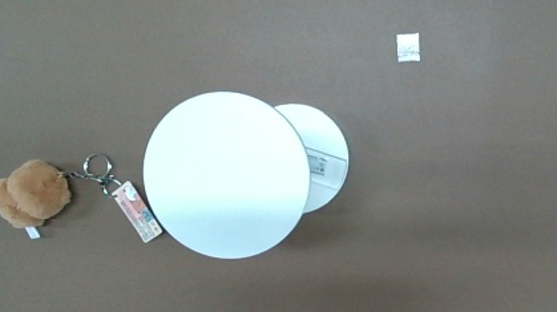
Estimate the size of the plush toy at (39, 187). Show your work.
Physical size ≈ 7.6 cm
Edges: (2, 215), (61, 172)
Size in the image = √((61 − 2)² + (215 − 172)²) = 73 px
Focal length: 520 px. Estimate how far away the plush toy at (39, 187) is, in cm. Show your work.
Distance from the camera = focal length × physical size / size in the image = 520 × 7.6 / 73 = 54.1 cm
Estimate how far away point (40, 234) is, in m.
0.589
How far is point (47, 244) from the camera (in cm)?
59.1
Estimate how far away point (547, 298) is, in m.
0.599
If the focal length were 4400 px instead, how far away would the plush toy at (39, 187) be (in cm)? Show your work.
Distance from the camera = focal length × physical size / size in the image = 4400 × 7.6 / 73 = 458.1 cm
